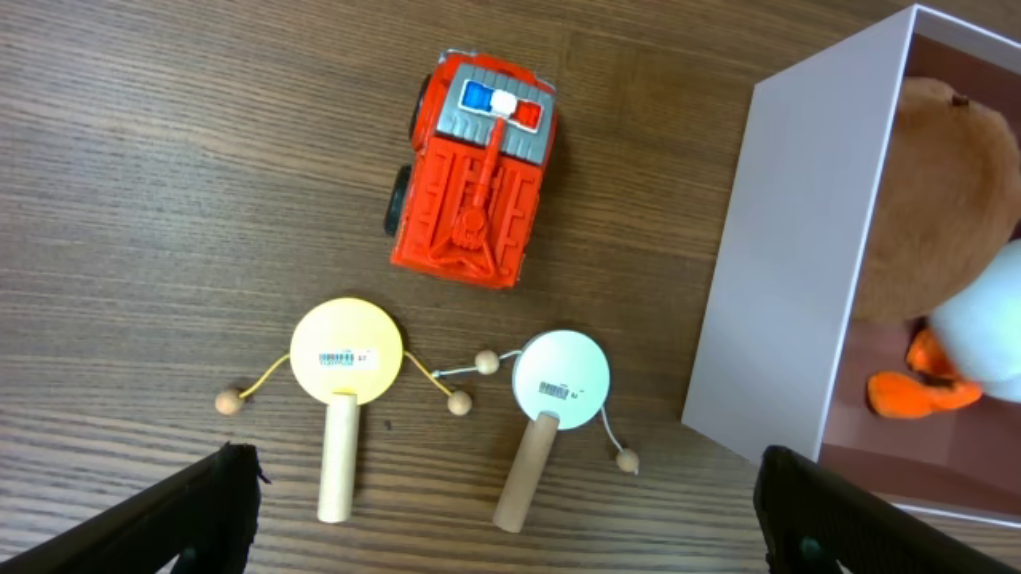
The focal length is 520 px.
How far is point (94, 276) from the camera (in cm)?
22.3
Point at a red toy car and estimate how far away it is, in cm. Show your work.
Pixel: (484, 120)
Edges: (417, 154), (540, 186)
Size in pixels = sqrt((540 - 417)**2 + (186 - 154)**2) = 127 px
True size ~ 4.7 cm
Distance = focal length * true size / size in pixels = 520 * 4.7 / 127 = 19.2 cm
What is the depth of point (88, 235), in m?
0.22
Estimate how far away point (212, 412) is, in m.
0.24
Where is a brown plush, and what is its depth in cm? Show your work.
Pixel: (948, 204)
Edges: (925, 313), (972, 101)
Size in pixels = sqrt((972 - 925)**2 + (313 - 101)**2) = 217 px
True size ~ 9.0 cm
Distance = focal length * true size / size in pixels = 520 * 9.0 / 217 = 21.6 cm
